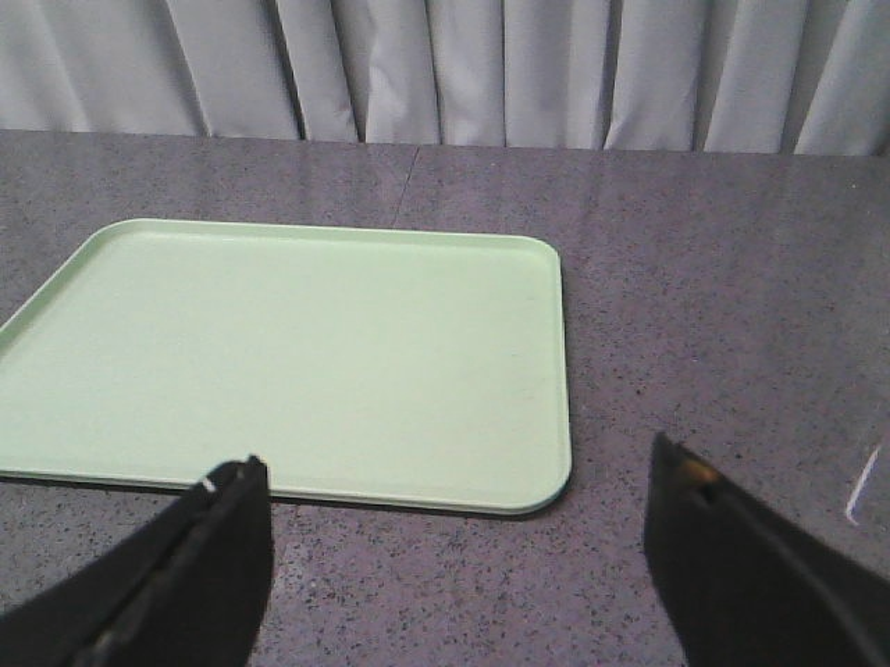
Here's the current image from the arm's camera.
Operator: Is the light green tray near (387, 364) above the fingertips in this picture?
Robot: Yes.
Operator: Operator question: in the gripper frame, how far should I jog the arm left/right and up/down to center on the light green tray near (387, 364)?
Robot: The gripper should go 4.0 cm left and 11.3 cm down.
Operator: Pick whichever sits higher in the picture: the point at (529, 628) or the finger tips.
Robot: In the picture, the finger tips appear higher than the point at (529, 628).
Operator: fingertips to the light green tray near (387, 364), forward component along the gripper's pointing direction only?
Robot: 30.6 cm from the fingertips.
